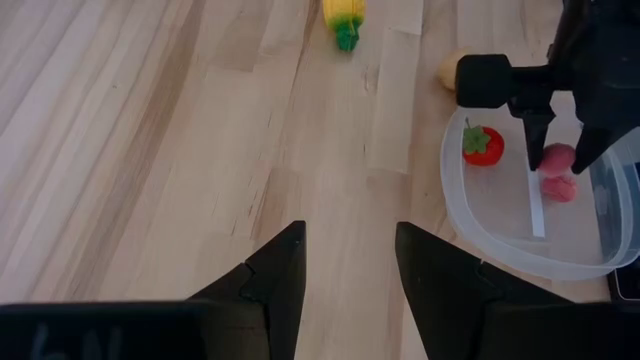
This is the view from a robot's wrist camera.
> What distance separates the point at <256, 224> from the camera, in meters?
~0.298 meters
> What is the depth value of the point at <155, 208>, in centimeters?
~29.5 centimeters
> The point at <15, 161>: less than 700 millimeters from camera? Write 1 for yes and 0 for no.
1
